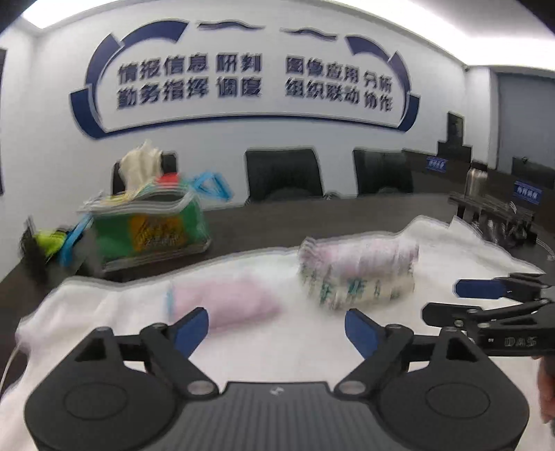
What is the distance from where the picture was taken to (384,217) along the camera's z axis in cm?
81.9

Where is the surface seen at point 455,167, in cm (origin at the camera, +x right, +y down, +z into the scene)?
(188.0, -89.1, 214.7)

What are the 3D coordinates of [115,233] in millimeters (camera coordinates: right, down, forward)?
(-363, -41, 495)

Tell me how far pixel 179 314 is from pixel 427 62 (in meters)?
4.05

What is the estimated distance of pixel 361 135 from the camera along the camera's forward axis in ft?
8.76

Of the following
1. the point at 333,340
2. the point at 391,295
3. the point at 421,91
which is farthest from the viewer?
the point at 421,91

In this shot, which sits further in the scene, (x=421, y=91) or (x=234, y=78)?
(x=421, y=91)

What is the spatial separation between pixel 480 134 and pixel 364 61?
2.29m

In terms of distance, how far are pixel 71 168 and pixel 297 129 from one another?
235.4 centimetres

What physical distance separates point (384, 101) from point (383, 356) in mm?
3326

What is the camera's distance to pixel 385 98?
251.9cm

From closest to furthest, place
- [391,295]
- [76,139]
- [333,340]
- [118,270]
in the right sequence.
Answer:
[333,340] < [391,295] < [118,270] < [76,139]

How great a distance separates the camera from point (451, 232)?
1.891 feet

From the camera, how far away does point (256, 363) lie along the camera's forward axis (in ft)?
0.93

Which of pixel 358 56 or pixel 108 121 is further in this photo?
pixel 358 56

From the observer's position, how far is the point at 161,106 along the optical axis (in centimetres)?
193.8

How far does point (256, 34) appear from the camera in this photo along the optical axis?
1.86 m

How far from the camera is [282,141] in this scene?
245.3cm

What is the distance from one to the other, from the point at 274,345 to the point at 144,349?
254mm

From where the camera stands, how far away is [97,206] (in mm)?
446

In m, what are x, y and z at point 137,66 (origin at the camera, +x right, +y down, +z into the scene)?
(-1.301, -1.722, 1.672)

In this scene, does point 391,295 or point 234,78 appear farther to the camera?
point 234,78

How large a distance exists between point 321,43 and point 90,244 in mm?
2824
